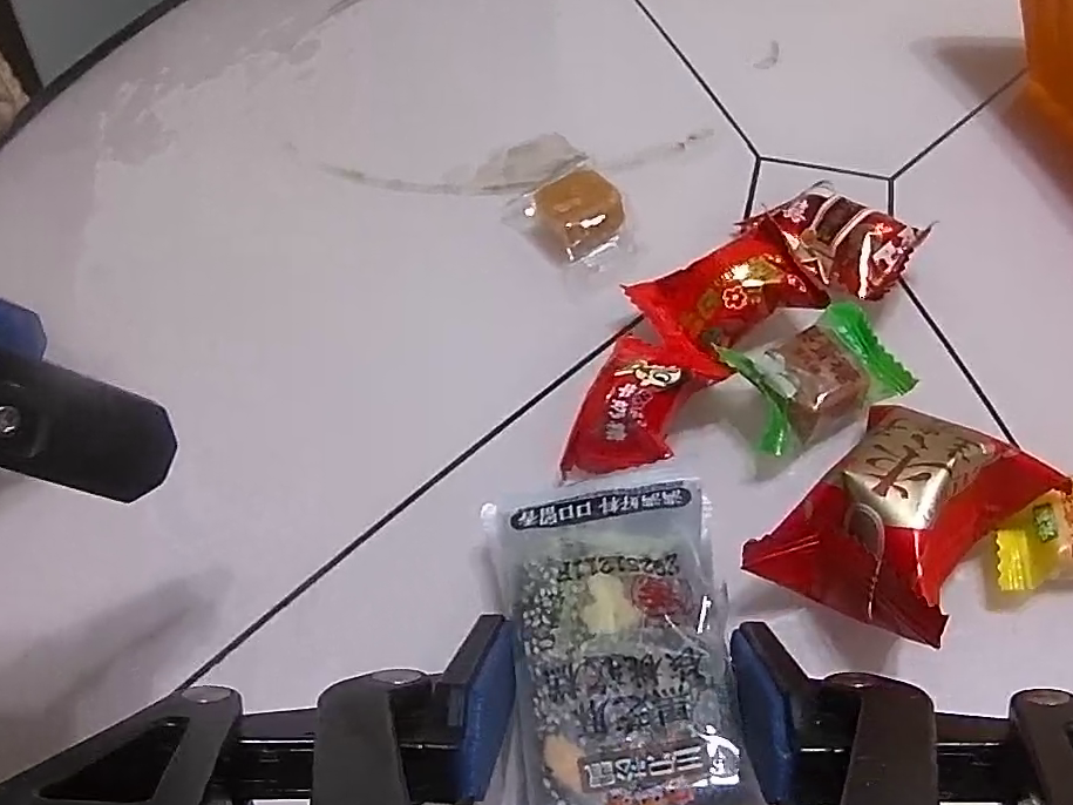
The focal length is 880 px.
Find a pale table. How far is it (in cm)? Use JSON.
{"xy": [274, 347], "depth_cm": 23.5}
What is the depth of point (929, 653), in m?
0.175
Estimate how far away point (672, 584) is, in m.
0.143
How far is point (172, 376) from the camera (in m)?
0.229
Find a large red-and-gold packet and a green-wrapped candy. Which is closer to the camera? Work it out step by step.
Large red-and-gold packet: at (908, 523), depth: about 15.4 cm
Green-wrapped candy: at (814, 383), depth: about 20.0 cm
Depths: 15.4 < 20.0
Closer: large red-and-gold packet
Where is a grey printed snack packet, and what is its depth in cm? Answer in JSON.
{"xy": [615, 653], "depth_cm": 13.6}
